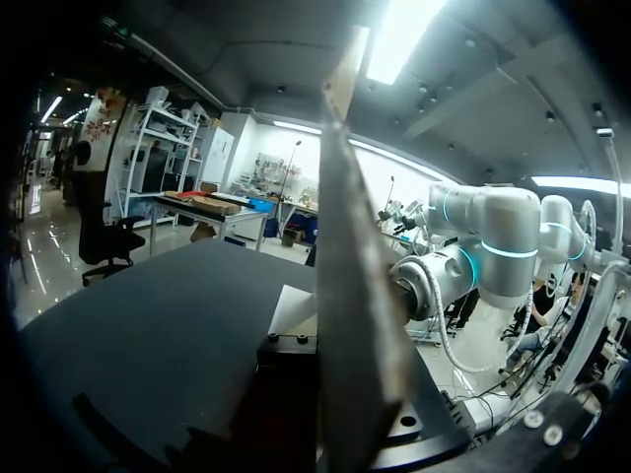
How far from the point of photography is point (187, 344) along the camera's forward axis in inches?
9.36

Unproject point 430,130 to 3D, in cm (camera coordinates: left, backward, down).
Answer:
(-225.3, -354.0, -241.9)

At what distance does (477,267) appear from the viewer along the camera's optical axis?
29.8 centimetres

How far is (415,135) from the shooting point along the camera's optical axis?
3.667m

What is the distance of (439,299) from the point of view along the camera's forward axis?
0.860ft

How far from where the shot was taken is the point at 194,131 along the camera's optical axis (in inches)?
93.65

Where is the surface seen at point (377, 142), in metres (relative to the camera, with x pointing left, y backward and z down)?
(-1.140, -4.043, -2.208)

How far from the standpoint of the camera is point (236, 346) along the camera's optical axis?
0.281 meters

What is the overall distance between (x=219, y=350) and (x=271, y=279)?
31.6cm

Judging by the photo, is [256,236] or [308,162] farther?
[308,162]

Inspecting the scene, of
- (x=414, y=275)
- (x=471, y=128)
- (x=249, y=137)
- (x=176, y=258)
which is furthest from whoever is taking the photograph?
(x=249, y=137)

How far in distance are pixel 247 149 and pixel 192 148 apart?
1732 millimetres

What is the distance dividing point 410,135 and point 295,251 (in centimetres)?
338.3

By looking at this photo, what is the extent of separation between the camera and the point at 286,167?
4.401m

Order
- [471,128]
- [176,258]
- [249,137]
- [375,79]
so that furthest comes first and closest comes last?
[249,137]
[471,128]
[375,79]
[176,258]

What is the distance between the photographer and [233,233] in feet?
11.280

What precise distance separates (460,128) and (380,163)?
204.8 cm

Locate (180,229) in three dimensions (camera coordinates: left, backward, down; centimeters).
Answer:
(233.1, -278.6, -23.9)

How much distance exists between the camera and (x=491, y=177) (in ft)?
13.143

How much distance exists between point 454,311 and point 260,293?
2.232m

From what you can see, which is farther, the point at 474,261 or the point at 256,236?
the point at 256,236

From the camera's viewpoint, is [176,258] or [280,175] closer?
[176,258]

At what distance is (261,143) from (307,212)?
201.4cm
